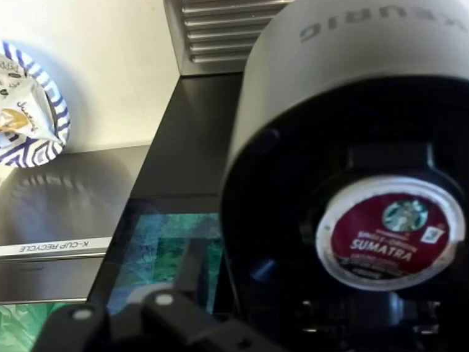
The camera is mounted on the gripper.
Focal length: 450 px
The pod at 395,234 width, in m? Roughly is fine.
0.05 meters

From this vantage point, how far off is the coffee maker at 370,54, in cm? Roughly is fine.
14 centimeters

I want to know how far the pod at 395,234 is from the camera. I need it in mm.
157 millimeters

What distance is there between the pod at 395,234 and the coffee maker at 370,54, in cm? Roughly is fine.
6 centimeters

